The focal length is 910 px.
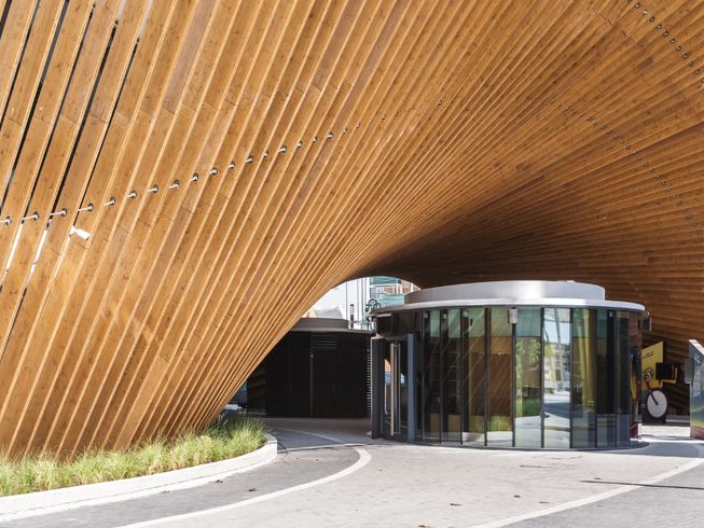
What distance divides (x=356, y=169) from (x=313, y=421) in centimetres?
1243

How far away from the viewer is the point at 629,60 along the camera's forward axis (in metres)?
15.3

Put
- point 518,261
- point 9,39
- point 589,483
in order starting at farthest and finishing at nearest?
1. point 518,261
2. point 589,483
3. point 9,39

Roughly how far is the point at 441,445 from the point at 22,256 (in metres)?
9.08

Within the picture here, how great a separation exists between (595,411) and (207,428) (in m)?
6.51

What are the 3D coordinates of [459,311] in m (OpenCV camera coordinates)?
(1.86, 0.83, 15.58)

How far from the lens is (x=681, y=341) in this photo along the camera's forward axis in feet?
74.2

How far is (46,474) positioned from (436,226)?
45.0ft

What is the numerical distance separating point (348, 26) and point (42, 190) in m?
3.89

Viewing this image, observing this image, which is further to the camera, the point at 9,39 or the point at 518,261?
the point at 518,261

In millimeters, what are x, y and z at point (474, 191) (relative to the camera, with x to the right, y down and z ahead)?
(2591, -1534, 19031)

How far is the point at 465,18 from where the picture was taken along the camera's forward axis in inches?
454

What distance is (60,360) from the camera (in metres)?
9.09

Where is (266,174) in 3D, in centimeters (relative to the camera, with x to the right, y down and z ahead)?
(-102, -108, 1087)

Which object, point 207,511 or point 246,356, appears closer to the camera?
point 207,511

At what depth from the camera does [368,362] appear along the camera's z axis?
90.0 ft

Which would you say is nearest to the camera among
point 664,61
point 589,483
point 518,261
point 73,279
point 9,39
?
point 9,39

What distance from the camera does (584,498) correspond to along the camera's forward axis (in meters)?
9.27

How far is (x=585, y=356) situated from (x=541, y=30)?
5.43 m

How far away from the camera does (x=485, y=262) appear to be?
26.0 metres

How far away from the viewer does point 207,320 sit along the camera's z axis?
11.9 metres

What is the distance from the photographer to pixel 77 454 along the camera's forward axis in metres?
10.4

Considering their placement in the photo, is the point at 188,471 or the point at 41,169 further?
the point at 188,471
